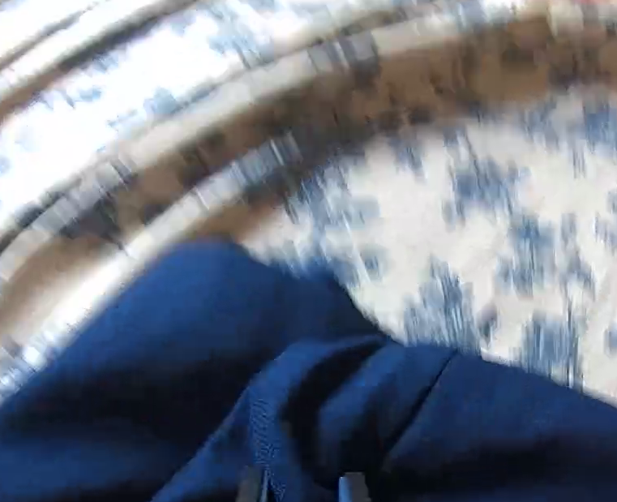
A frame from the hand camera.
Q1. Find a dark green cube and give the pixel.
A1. Dark green cube not found

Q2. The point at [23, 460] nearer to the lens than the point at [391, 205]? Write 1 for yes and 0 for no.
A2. 1

